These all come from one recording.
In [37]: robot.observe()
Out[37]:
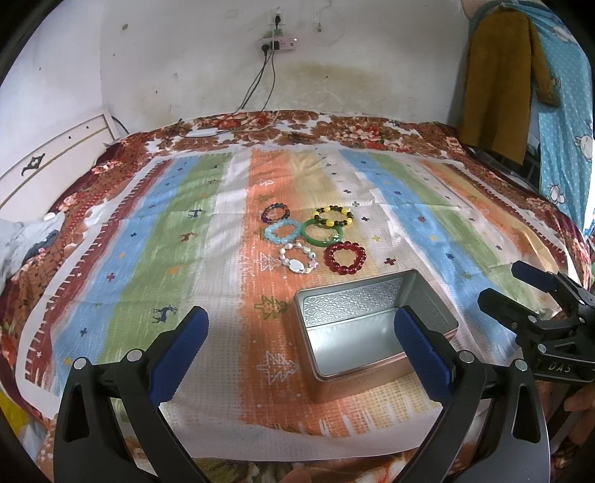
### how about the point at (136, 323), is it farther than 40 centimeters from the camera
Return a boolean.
false

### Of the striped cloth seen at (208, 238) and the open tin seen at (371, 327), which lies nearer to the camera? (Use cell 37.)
the open tin

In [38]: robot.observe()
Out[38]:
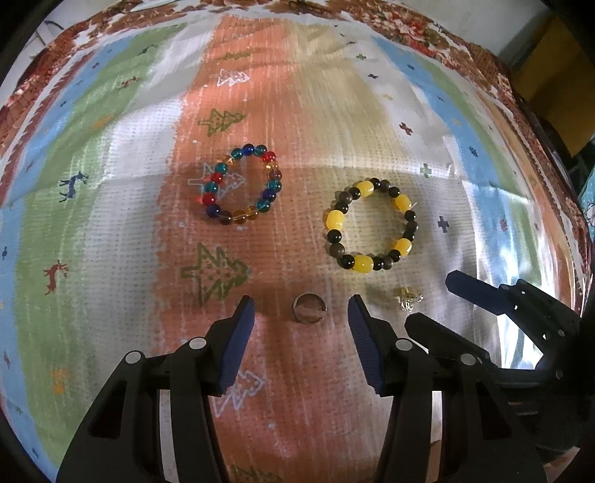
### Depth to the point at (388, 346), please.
about 7.6 centimeters

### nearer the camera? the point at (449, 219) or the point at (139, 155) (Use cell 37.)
the point at (449, 219)

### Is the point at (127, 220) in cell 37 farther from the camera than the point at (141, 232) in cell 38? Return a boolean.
true

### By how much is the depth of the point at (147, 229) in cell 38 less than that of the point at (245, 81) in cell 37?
74.6 centimeters

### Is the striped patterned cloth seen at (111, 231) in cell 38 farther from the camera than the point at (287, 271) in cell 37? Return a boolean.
false

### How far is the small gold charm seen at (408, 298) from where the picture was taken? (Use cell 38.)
about 15.3 centimeters

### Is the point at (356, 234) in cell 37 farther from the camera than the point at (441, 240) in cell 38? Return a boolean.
true

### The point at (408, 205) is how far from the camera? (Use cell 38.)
about 17.1 centimeters

